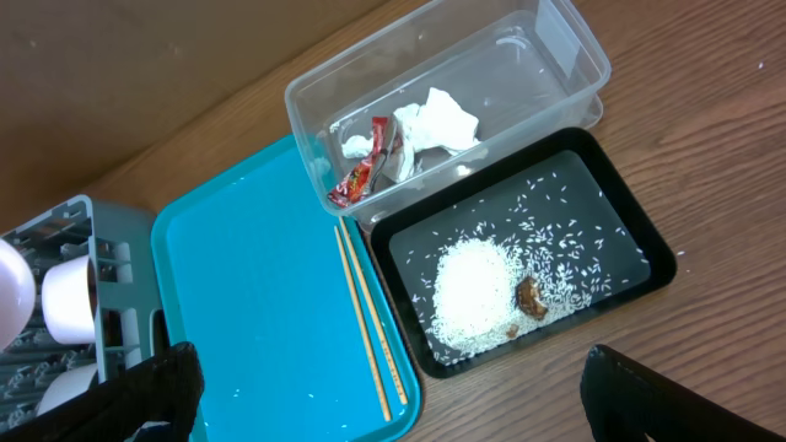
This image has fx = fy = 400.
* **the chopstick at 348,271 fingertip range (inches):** 16.2
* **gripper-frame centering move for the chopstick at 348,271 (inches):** 2.1 to the left, then 7.8 down
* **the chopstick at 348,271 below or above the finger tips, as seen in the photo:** above
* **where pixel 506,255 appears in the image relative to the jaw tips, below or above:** above
